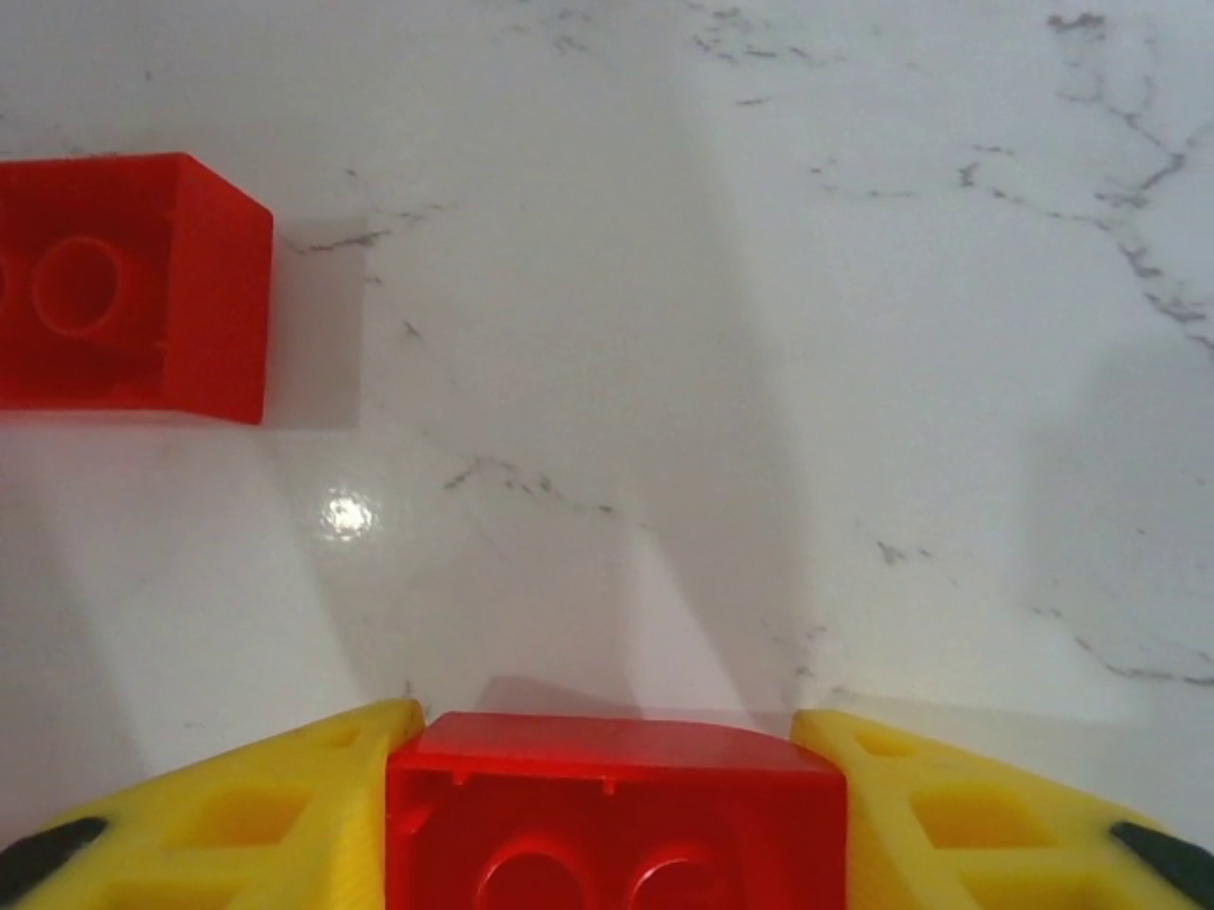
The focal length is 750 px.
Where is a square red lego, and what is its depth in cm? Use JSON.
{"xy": [133, 256], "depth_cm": 9.3}
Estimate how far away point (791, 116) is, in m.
0.103
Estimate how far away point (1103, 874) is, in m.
0.057
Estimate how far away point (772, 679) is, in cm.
9.8
